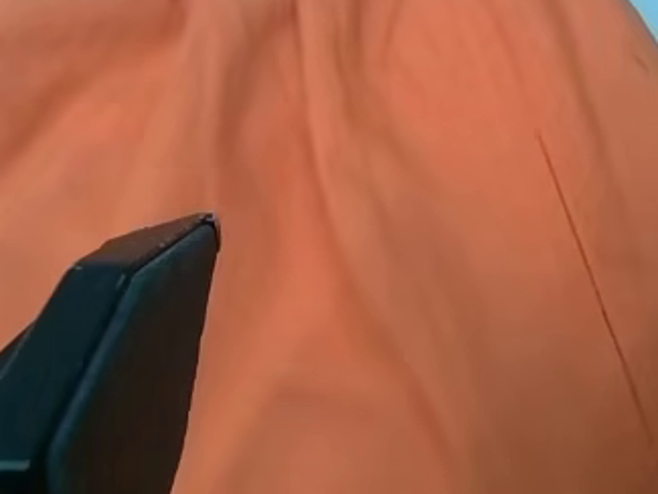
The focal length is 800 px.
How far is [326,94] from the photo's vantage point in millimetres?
212

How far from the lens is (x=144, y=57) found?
0.23m

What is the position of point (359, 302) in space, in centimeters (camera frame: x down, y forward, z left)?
(1.3, 18.3, -0.7)

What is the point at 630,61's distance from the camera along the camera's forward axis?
0.641 ft

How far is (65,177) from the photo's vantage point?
0.716ft

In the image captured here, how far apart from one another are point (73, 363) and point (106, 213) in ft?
0.48

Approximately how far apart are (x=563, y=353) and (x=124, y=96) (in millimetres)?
140

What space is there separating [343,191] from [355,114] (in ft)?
0.08

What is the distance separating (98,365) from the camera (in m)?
0.07

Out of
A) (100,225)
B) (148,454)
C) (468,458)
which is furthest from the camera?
(100,225)

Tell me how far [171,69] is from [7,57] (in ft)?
0.15

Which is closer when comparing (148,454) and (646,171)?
(148,454)

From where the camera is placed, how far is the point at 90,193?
214 millimetres

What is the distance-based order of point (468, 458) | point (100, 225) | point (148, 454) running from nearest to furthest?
1. point (148, 454)
2. point (468, 458)
3. point (100, 225)

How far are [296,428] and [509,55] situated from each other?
0.11 meters

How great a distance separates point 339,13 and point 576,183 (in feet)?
0.28

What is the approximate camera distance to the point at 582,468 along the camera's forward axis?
0.522 feet

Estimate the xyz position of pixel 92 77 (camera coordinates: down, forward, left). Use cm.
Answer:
(-4.9, 23.3, 6.8)

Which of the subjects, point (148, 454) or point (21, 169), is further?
point (21, 169)

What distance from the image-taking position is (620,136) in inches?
7.36

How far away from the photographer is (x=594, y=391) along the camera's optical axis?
166 mm

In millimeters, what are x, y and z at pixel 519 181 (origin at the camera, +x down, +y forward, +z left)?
(-16, 191, -47)

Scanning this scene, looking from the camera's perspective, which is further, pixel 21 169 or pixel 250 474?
pixel 21 169
